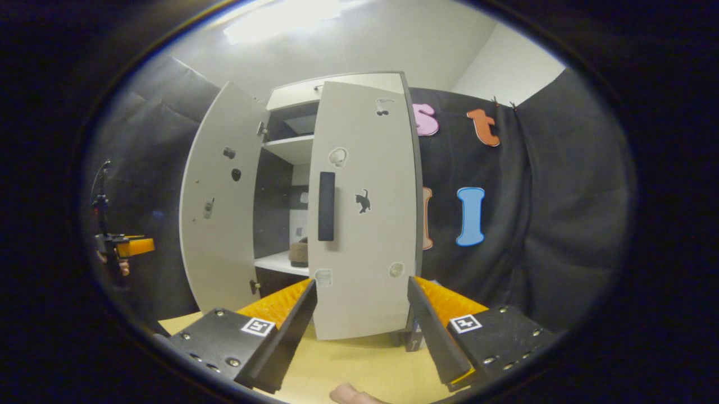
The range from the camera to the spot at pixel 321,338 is 304 millimeters.
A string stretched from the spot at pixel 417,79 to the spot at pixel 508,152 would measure 1612 millimeters.
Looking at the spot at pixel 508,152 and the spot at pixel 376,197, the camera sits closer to the spot at pixel 376,197.
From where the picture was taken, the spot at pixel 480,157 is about 732 millimeters away.
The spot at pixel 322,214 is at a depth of 330 millimeters.
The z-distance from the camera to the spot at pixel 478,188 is 735 millimeters.
